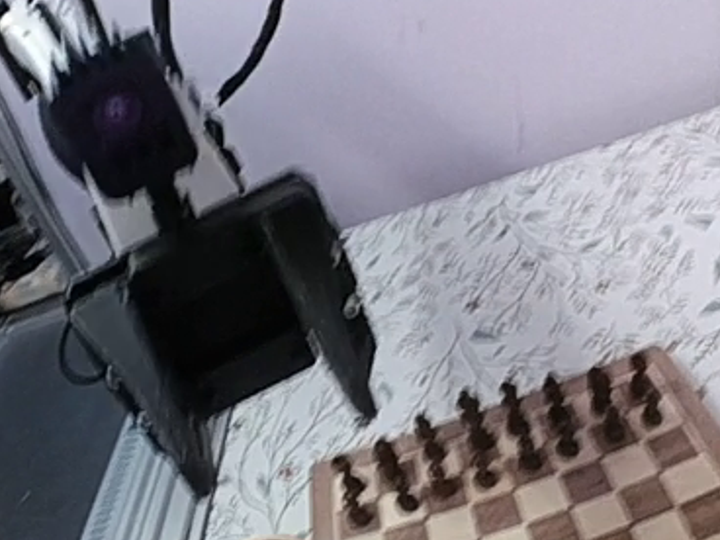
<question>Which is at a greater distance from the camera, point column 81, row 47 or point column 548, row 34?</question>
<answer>point column 548, row 34</answer>
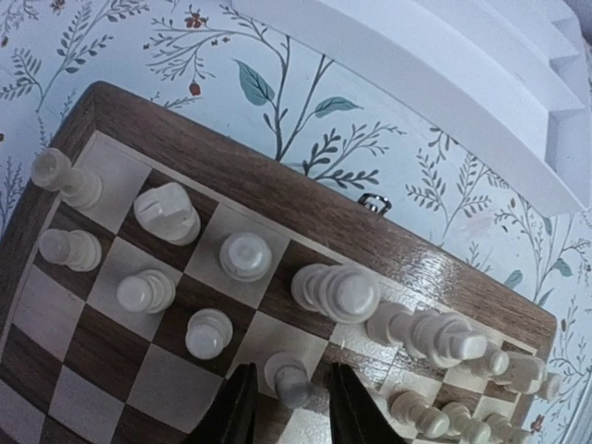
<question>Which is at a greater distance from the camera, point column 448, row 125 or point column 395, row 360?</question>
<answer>point column 448, row 125</answer>
